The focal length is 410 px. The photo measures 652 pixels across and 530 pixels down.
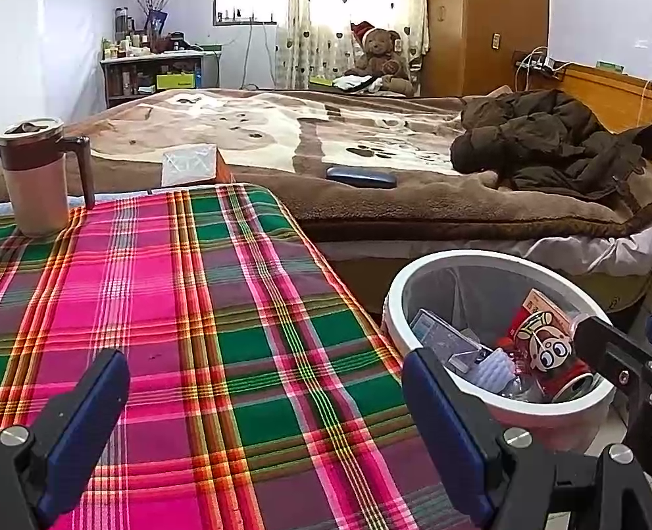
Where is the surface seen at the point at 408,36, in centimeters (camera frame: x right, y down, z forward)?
(60.0, -149.6, 236.7)

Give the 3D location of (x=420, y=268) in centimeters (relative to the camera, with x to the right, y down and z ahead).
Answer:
(9.7, 0.5, 40.9)

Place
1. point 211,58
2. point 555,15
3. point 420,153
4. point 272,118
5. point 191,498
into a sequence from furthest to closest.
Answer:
point 211,58 → point 555,15 → point 272,118 → point 420,153 → point 191,498

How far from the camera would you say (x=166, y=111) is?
130.0 cm

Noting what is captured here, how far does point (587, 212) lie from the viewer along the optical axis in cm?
76.0

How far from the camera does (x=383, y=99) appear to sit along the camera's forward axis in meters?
1.914

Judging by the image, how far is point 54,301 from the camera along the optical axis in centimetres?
30.1

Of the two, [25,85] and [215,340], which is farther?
[25,85]

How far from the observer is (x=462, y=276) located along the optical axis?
0.446 meters

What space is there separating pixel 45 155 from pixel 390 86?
238.7 centimetres

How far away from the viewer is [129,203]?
48.1cm

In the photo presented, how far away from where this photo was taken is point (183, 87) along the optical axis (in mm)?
2229

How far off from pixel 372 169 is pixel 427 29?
201.1 cm

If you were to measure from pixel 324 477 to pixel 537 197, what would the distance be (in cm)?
76.7

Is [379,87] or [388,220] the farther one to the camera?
[379,87]

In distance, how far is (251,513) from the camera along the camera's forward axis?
0.180 meters

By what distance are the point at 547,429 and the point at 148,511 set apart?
0.868 feet

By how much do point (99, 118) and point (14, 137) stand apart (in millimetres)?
902

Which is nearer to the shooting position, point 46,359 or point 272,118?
point 46,359

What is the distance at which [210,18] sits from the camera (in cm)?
233.9

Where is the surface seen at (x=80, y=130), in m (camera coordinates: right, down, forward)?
(-0.669, -0.372, 0.929)

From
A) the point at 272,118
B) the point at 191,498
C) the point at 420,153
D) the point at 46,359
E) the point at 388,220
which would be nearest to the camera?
the point at 191,498

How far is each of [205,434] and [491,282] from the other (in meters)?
0.357
